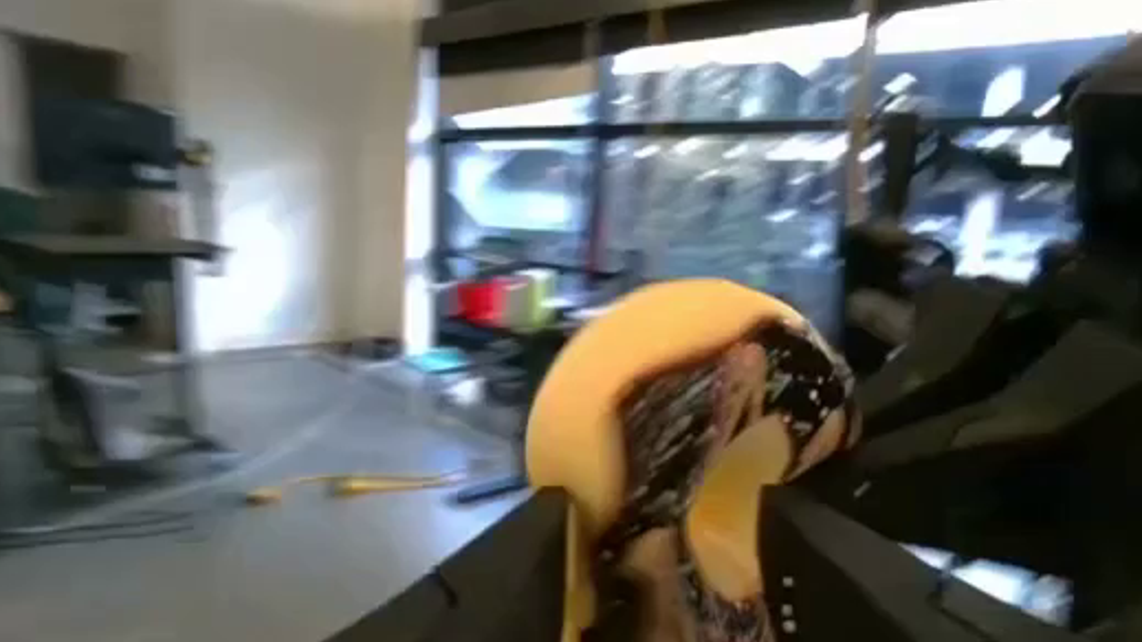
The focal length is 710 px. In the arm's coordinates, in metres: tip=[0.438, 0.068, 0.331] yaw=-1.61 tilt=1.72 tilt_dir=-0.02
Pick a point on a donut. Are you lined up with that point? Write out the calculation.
Donut: pixel (687, 480)
Going straight down, the gripper lands at: (670, 519)
Offset right in the picture: about 0.002 m
Offset up in the picture: about 0.004 m
Picture right, in the arm's axes = (cos(yaw), sin(yaw)) = (cos(-1.61), sin(-1.61)) = (-0.039, -0.999)
Picture up, in the arm's axes = (-sin(yaw), cos(yaw)) = (0.999, -0.039)
Move = offset right * picture right + offset up * picture up = 0.002 * (-0.039, -0.999) + 0.004 * (0.999, -0.039) = (0.004, -0.002) m
Target = tip + move = (0.438, 0.068) + (0.004, -0.002) = (0.442, 0.066) m
Length of the move = sqrt(0.004^2 + (-0.002)^2) = 0.004 m
Lined up (within 0.02 m)? 0.004 < 0.02, so yes
